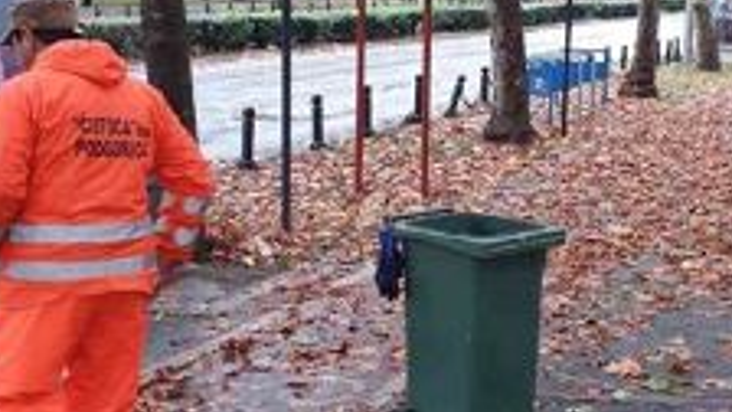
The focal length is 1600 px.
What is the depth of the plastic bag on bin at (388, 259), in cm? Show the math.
Opposite edges: (392, 220), (386, 299)
Physical size ≈ 30.8 cm
Size in pixels = sqrt((392 - 386)^2 + (299 - 220)^2) = 79 px
Distance = focal length * physical size / size in pixels = 1600 * 30.8 / 79 = 623.8 cm
